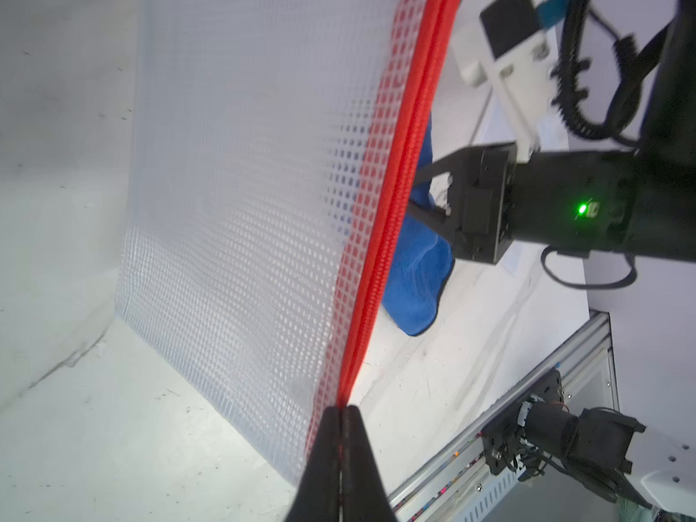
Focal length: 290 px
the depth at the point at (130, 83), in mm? 218mm
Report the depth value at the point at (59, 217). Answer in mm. 202mm
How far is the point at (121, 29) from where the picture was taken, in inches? 8.4in
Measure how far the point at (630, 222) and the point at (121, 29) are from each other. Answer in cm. 35.6cm
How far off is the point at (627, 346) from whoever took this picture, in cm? 61.7cm
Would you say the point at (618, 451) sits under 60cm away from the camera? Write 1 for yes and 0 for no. 1
